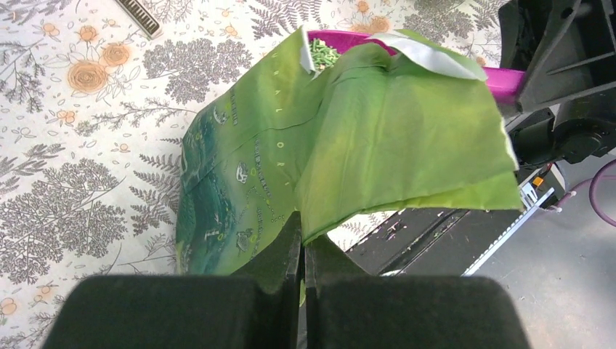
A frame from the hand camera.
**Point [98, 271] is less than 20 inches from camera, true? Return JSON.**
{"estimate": true}

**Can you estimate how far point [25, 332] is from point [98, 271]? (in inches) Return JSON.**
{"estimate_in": 2.9}

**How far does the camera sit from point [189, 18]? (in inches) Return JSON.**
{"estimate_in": 15.8}

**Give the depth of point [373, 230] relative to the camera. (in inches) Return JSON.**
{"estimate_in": 15.9}

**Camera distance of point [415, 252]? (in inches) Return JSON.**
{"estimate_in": 16.1}

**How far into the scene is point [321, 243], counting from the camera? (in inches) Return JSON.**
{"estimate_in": 4.0}

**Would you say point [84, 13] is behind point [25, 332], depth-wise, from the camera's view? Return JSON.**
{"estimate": true}

